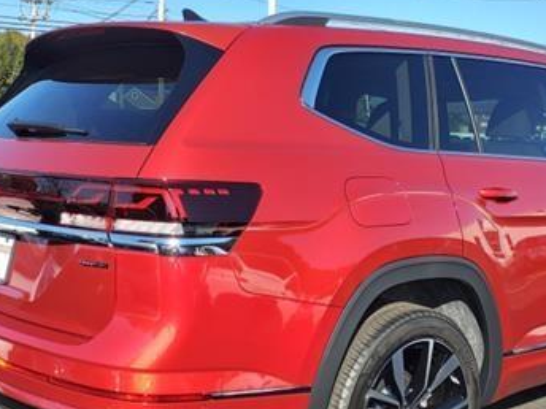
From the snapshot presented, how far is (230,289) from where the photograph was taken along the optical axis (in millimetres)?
2555

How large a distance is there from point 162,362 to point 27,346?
0.56 meters

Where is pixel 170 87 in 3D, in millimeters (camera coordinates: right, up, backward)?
(-340, 390, -2816)

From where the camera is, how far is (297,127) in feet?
9.26

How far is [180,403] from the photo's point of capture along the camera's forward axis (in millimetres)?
2545

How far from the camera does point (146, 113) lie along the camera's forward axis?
9.12 feet

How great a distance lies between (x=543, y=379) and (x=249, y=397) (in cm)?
172

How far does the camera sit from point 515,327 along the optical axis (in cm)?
346

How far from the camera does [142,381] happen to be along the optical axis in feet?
8.26

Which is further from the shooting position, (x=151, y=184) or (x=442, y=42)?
(x=442, y=42)

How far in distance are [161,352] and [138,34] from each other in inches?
47.7

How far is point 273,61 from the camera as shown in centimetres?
289

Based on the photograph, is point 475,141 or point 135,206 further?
point 475,141

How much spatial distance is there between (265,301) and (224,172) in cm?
43

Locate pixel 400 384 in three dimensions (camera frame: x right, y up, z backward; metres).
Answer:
(0.47, -0.67, -3.06)

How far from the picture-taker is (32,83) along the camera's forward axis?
3564mm

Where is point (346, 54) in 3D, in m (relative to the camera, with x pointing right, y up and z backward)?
(0.28, 0.57, -3.13)

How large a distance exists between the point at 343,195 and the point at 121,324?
2.74 ft

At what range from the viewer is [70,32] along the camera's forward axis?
11.0 feet

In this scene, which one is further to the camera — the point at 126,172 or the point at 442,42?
the point at 442,42

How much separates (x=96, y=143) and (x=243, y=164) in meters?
0.52
